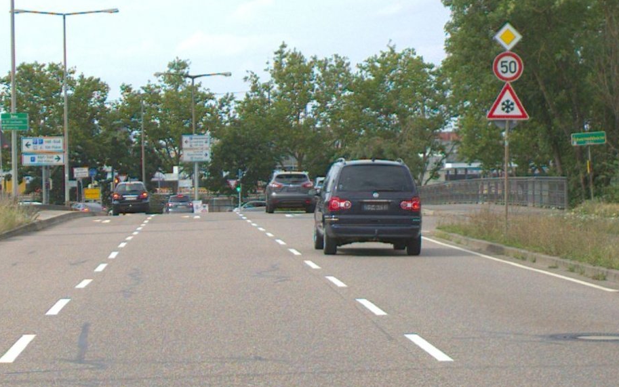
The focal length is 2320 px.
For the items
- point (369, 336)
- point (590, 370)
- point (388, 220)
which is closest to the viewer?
point (590, 370)

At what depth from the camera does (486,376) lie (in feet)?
56.1

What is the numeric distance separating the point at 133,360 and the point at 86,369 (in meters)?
0.76

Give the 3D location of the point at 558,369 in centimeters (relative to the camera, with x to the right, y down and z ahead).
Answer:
(189, 133, 1778)

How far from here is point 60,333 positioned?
70.1 ft

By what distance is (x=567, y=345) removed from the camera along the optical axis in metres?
20.1

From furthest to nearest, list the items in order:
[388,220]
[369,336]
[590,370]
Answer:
[388,220], [369,336], [590,370]

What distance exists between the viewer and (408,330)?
22.0 m

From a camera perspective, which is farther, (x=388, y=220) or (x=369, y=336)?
(x=388, y=220)

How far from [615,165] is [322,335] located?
5507 cm

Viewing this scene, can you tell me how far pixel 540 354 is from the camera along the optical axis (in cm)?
1931

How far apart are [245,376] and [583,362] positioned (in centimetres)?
296

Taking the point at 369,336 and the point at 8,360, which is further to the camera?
the point at 369,336

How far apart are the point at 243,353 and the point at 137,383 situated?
2806 millimetres

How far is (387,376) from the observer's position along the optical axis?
17104mm

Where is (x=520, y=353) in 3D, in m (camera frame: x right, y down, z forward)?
(1.74, 1.31, 19.29)

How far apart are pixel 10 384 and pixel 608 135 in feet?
190

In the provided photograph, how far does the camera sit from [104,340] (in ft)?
66.8

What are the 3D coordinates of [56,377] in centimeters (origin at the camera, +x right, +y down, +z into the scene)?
(-186, 134, 1702)

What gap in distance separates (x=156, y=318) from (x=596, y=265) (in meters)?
13.1

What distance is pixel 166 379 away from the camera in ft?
55.2

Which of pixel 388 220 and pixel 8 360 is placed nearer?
pixel 8 360

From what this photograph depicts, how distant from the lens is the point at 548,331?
22.0m
